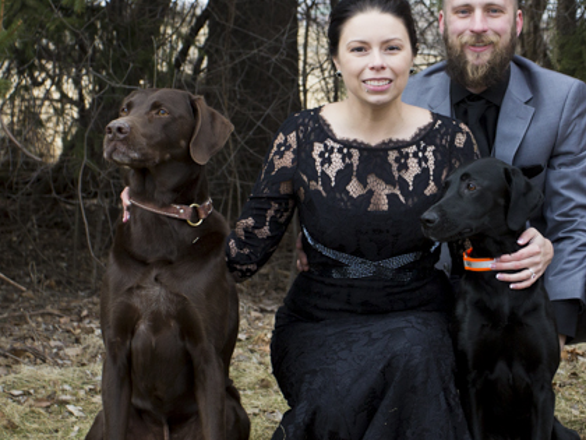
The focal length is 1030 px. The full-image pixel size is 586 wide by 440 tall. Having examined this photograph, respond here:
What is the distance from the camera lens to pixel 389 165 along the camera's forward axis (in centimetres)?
312

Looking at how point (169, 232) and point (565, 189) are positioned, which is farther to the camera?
point (565, 189)

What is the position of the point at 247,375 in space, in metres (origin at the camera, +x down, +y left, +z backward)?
(0.70, 0.20, -4.81)

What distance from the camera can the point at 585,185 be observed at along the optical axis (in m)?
3.53

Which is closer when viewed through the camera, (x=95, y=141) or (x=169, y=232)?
(x=169, y=232)

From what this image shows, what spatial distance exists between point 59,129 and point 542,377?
4293 millimetres

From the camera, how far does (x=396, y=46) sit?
302 cm

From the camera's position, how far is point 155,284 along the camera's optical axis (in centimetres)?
289

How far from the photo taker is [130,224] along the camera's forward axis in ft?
9.71

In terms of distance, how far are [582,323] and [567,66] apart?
2.24 meters

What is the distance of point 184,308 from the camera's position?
2884mm

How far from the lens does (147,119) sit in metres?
2.91

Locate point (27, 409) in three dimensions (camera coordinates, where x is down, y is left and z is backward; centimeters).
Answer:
(74, 104, -426)

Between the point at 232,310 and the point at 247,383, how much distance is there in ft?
5.67

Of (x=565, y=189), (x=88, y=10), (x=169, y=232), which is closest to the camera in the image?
(x=169, y=232)

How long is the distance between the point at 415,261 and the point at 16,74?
3.70m

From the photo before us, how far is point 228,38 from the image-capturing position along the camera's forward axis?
6.44 m

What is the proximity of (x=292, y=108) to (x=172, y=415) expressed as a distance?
146 inches

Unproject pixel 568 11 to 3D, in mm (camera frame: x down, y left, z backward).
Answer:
(-1228, -1628, -5912)

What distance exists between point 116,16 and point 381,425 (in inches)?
153

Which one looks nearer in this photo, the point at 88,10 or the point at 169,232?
the point at 169,232

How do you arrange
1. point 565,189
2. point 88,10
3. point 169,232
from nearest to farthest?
point 169,232
point 565,189
point 88,10

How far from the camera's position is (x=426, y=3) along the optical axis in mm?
6207
